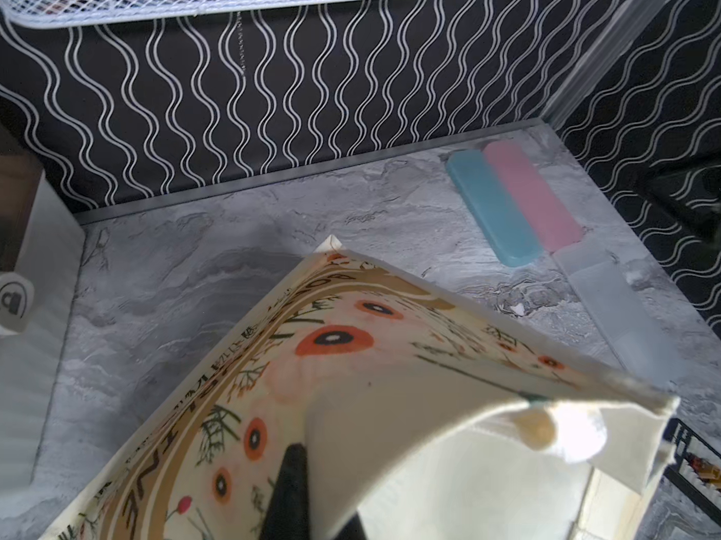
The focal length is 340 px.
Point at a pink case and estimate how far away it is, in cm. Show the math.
Pixel: (558, 231)
Edge pixels: (491, 142), (567, 245)
Span in pixels = sqrt((567 - 491)^2 + (245 - 142)^2) = 128 px
Physical span: about 21.4 cm
Distance from the camera = focal length * physical span / span in pixels = 340 * 21.4 / 128 = 56.8 cm
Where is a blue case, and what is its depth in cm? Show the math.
Pixel: (500, 218)
Edge pixels: (460, 151), (527, 263)
Span in pixels = sqrt((527 - 460)^2 + (263 - 151)^2) = 131 px
Physical span: about 22.1 cm
Distance from the camera = focal length * physical span / span in pixels = 340 * 22.1 / 131 = 57.4 cm
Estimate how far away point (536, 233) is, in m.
0.569
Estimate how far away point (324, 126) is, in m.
0.558
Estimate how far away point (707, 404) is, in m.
0.484
